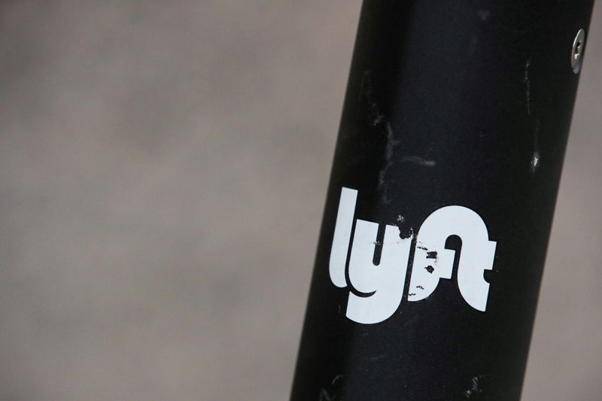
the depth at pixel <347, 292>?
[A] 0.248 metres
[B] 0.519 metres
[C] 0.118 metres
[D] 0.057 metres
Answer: A
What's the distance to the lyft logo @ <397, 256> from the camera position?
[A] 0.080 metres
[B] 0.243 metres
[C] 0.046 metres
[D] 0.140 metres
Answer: B
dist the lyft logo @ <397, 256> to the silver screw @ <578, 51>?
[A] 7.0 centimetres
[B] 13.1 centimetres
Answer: A
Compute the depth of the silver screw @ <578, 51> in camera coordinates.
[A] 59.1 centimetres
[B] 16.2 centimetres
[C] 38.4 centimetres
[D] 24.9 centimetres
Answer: D
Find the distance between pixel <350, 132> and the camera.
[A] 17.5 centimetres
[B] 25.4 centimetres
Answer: B
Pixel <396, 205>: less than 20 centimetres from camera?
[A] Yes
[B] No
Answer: B
